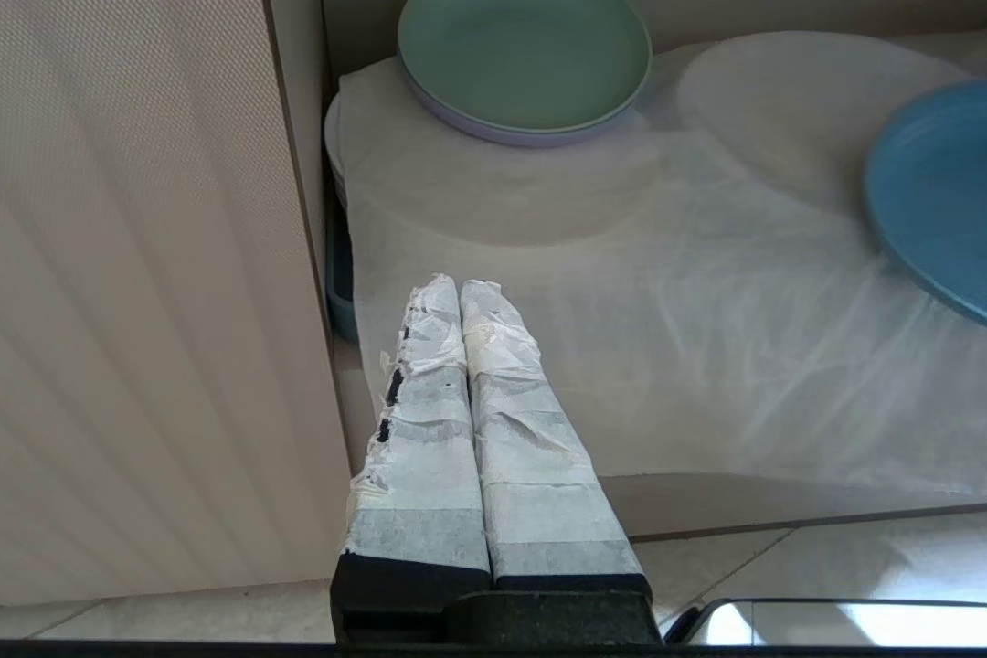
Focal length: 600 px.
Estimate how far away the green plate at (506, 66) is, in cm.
46.5
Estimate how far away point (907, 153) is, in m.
0.431
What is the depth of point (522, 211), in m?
0.391
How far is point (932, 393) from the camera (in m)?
0.437
